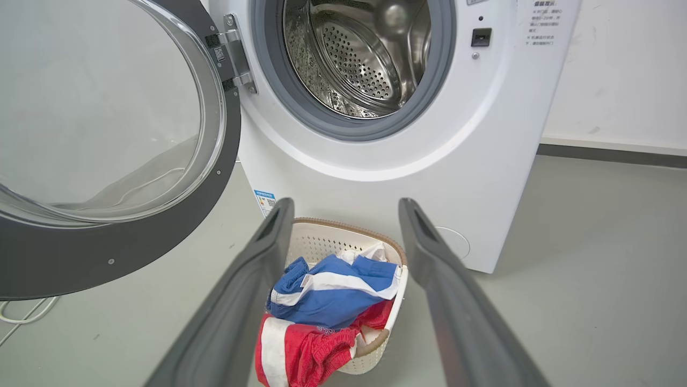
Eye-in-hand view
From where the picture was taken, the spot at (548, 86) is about 322 millimetres away.
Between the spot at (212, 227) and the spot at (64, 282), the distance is 566 millimetres.
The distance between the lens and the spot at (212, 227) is 856 millimetres.
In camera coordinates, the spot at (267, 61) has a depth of 493 millimetres.
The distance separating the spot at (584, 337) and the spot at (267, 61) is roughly 783 millimetres.
